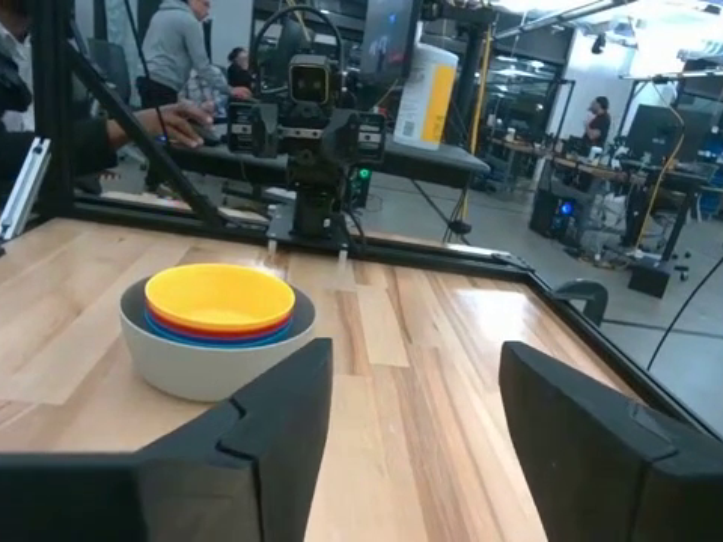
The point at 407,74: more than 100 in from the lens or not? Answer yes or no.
no

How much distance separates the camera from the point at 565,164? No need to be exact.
175 in

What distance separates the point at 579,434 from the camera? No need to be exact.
3 in

